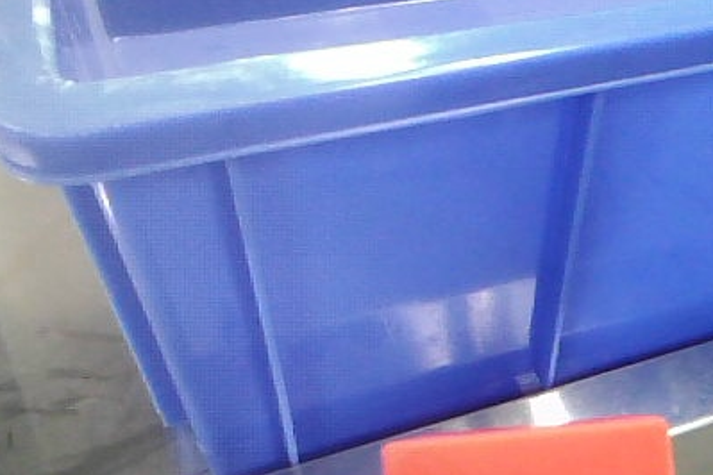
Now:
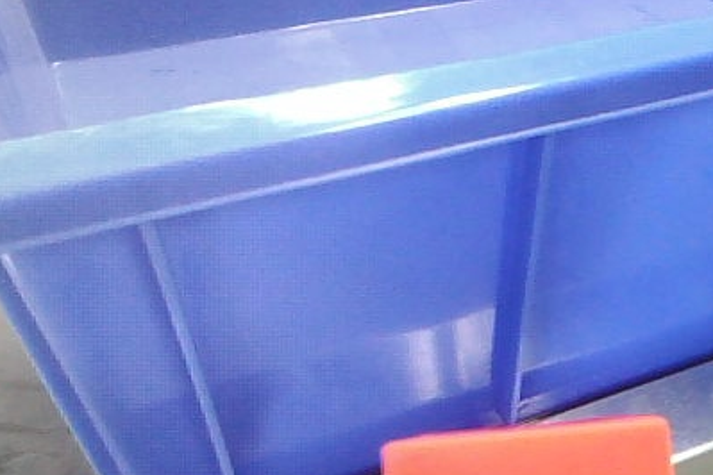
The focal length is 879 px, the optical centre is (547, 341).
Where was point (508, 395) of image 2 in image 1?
[546, 357]
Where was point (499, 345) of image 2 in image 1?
[539, 310]
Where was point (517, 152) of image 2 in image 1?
[563, 112]
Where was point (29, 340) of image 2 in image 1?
[111, 277]
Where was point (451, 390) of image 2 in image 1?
[493, 350]
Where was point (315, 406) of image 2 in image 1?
[367, 355]
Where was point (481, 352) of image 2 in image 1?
[522, 316]
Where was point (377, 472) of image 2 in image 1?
[421, 424]
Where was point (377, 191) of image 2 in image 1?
[437, 147]
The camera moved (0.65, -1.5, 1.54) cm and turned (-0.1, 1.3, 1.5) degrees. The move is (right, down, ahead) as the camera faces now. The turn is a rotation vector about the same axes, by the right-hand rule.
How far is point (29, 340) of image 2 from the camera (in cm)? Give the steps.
In image 1: (111, 277)
Lens distortion: small
Corrected for the turn = (111, 277) rotated by (0.1, -1.3, -1.5) degrees = (84, 287)
Disparity in x = 84 - 29 = 55 px
Pixels from centre = 84 - 547 = -463 px
Depth = (focal length × move right - pixels from centre × move ahead) / disparity = (879 × 0.65 - (-463) × 1.54) / 55 = (571.35 - (-713.02)) / 55 = 1284.37 / 55 = 23.4 cm
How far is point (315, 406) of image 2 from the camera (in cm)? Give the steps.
In image 1: (367, 355)
Lens distortion: small
Corrected for the turn = (367, 355) rotated by (0.1, -1.3, -1.5) degrees = (347, 359)
Disparity in y = 359 - 406 = -47 px
Pixels from centre = 359 - 341 = 18 px
Depth = (focal length × move down - pixels from centre × move ahead) / disparity = (879 × (-1.5) - 18 × 1.54) / (-47) = (-1318.5 - 27.72) / (-47) = -1346.22 / (-47) = 28.6 cm
